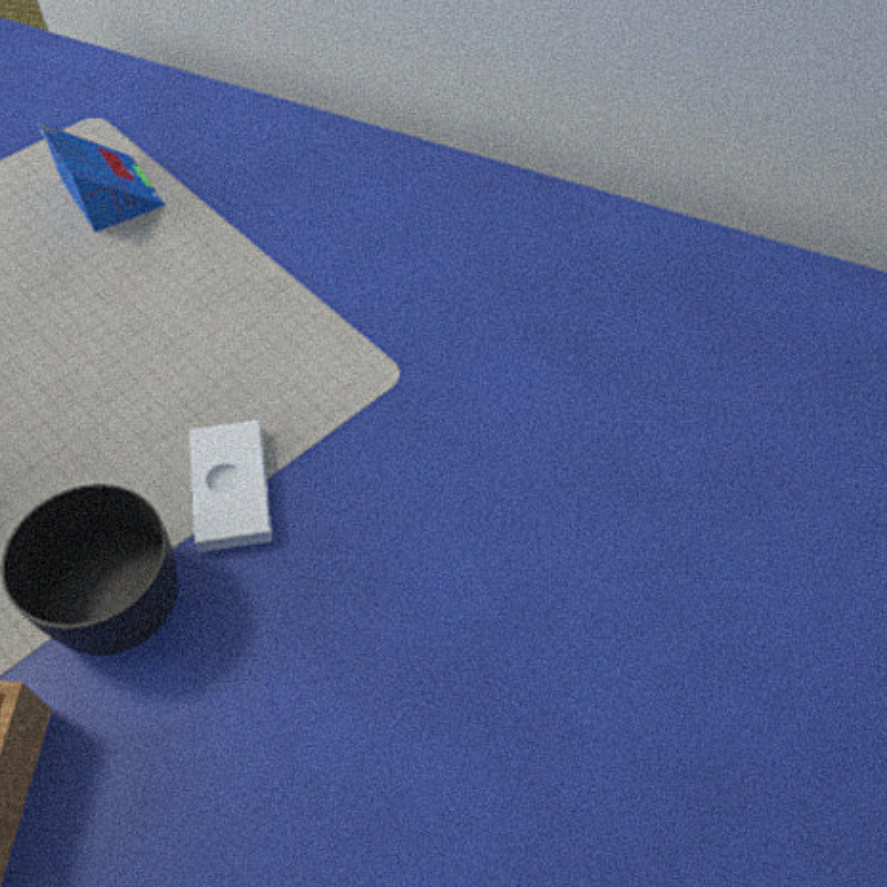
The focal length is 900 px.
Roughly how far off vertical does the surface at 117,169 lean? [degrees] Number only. 47
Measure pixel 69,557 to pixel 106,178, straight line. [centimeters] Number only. 24
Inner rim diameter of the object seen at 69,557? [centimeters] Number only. 6
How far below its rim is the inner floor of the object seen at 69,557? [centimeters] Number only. 4
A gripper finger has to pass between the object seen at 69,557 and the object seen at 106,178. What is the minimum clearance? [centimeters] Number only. 21
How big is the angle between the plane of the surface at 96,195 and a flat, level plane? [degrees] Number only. 90
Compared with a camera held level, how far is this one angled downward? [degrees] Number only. 56
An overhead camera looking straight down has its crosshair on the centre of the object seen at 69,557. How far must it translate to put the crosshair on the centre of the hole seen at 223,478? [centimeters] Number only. 7
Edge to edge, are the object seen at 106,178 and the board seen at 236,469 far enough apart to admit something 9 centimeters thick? yes
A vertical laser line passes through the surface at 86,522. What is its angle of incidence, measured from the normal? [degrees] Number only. 84
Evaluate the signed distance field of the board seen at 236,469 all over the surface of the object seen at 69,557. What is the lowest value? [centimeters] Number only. 1
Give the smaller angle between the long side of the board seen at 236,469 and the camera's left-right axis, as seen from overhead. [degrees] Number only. 79
